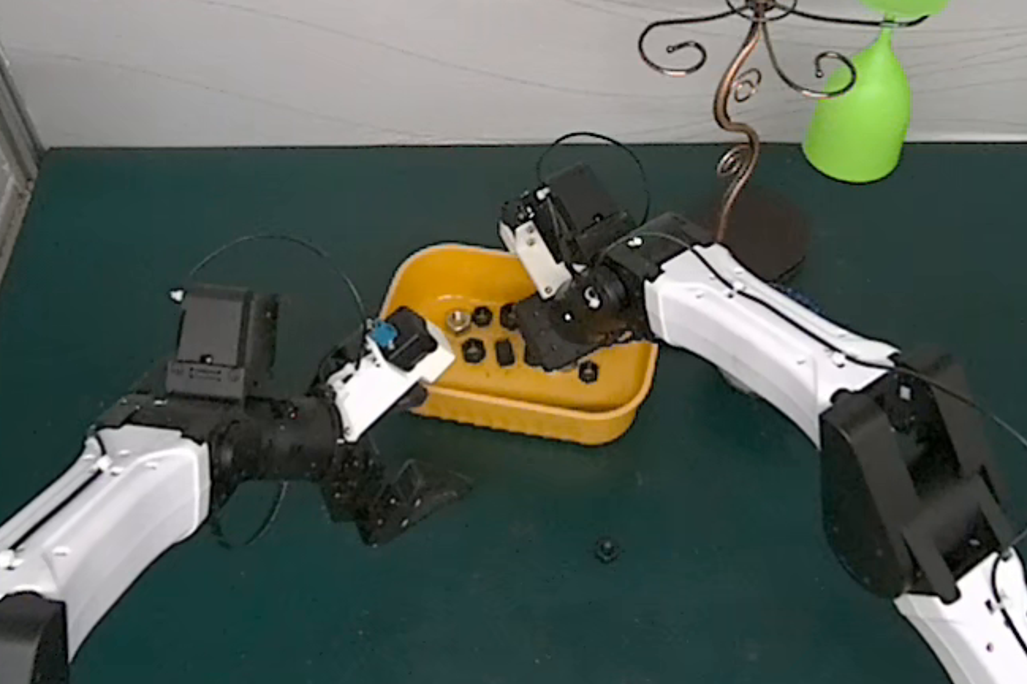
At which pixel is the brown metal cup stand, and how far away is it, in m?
(763, 2), 0.903 m
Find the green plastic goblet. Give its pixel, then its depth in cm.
(861, 133), 95.6 cm
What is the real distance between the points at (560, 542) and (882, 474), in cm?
39.6
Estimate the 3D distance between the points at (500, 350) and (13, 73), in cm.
57.6
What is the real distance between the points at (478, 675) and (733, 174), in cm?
48.1
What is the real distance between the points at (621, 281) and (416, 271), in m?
0.303
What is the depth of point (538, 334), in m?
0.967
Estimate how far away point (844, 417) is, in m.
0.642
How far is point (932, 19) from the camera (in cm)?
86.7
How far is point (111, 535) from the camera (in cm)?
54.7
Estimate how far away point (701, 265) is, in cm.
76.4
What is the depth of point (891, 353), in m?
0.679
